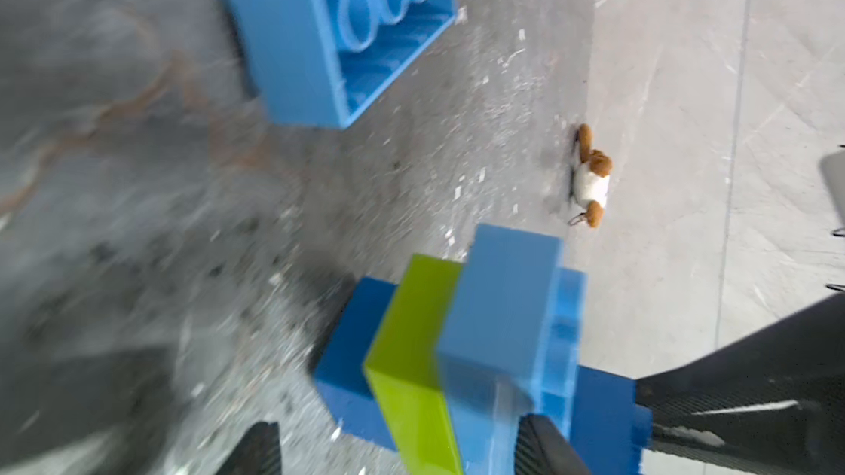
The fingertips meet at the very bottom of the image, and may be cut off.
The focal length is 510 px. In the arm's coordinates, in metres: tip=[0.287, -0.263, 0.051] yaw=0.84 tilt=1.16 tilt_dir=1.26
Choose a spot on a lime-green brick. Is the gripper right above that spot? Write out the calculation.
Lime-green brick: at (403, 373)
Going straight down, the gripper lands at: (245, 406)
Offset right in the picture ≈ 0.021 m
Offset up in the picture ≈ 0.004 m
Picture right, in the arm's axes = (cos(yaw), sin(yaw)) = (cos(0.84), sin(0.84)) = (0.667, 0.745)
Picture up, in the arm's axes = (-sin(yaw), cos(yaw)) = (-0.745, 0.667)
Move = offset right × picture right + offset up × picture up = 0.021 × (0.667, 0.745) + 0.004 × (-0.745, 0.667) = (0.011, 0.018) m
New position = tip + move = (0.287, -0.263) + (0.011, 0.018) = (0.298, -0.245) m
Length of the move = √(0.011² + 0.018²) = 0.021 m
Lined up (within 0.02 m)? 0.021 ≥ 0.02, so no
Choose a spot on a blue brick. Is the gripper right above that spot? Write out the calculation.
Blue brick: at (307, 25)
Going straight down, the gripper lands at: (245, 406)
Offset right in the picture ≈ -0.007 m (measured in the arm's xy plane; from this camera angle, the point appears right of the landing spot)
Offset up in the picture ≈ 0.074 m
Picture right, in the arm's axes = (cos(yaw), sin(yaw)) = (cos(0.84), sin(0.84)) = (0.667, 0.745)
Picture up, in the arm's axes = (-sin(yaw), cos(yaw)) = (-0.745, 0.667)
Move = offset right × picture right + offset up × picture up = -0.007 × (0.667, 0.745) + 0.074 × (-0.745, 0.667) = (-0.060, 0.044) m
New position = tip + move = (0.287, -0.263) + (-0.060, 0.044) = (0.227, -0.219) m
Length of the move = √((-0.060)² + 0.044²) = 0.074 m
Lined up (within 0.02 m)? 0.074 ≥ 0.02, so no
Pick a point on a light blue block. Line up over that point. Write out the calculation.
Light blue block: at (514, 321)
Going straight down, the gripper lands at: (245, 406)
Offset right in the picture ≈ 0.025 m
Offset up in the picture ≈ 0.018 m
Picture right, in the arm's axes = (cos(yaw), sin(yaw)) = (cos(0.84), sin(0.84)) = (0.667, 0.745)
Picture up, in the arm's axes = (-sin(yaw), cos(yaw)) = (-0.745, 0.667)
Move = offset right × picture right + offset up × picture up = 0.025 × (0.667, 0.745) + 0.018 × (-0.745, 0.667) = (0.003, 0.031) m
New position = tip + move = (0.287, -0.263) + (0.003, 0.031) = (0.290, -0.232) m
Length of the move = √(0.003² + 0.031²) = 0.031 m
Already lined up (within 0.02 m)? 0.031 ≥ 0.02, so no
